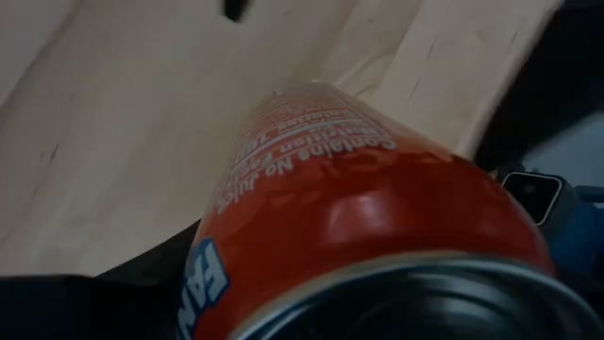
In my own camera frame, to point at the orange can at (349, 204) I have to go up.
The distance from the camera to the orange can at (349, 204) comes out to 0.05 meters.
